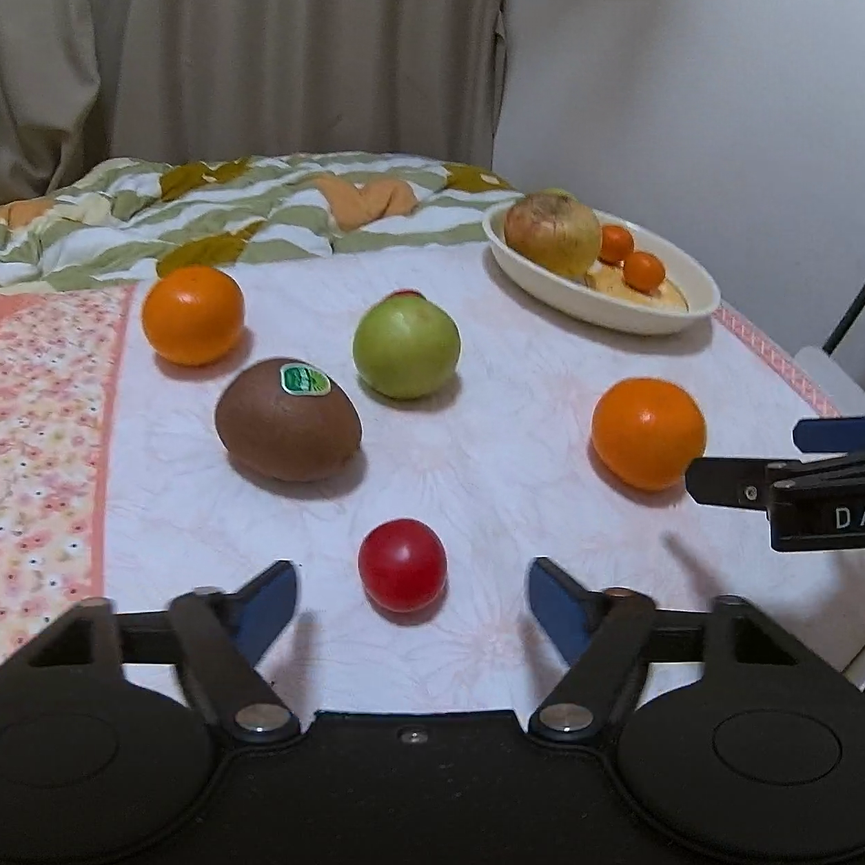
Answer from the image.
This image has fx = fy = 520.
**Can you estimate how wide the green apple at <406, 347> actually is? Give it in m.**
about 0.053 m

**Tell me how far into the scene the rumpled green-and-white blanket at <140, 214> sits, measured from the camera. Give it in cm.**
about 85.7 cm

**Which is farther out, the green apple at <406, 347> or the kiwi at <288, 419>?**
the green apple

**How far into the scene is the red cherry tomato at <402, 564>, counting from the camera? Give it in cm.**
about 16.6 cm

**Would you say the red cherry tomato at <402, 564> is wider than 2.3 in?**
no

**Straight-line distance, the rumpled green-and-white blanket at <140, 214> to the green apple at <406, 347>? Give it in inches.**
about 37.0 in

